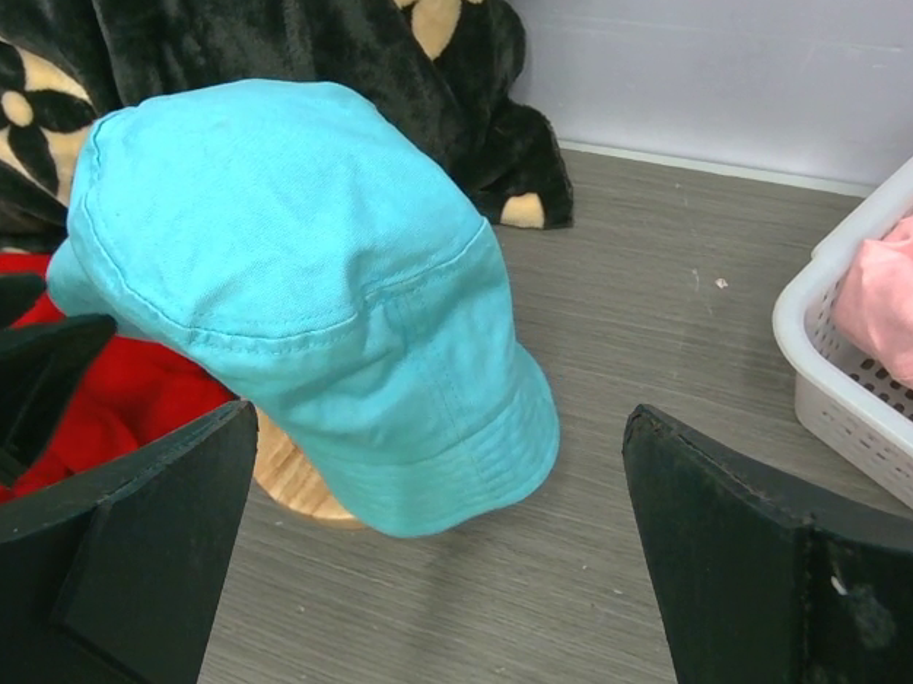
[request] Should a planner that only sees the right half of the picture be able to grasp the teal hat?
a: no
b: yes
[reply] a
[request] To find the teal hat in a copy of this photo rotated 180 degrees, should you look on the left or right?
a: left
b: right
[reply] b
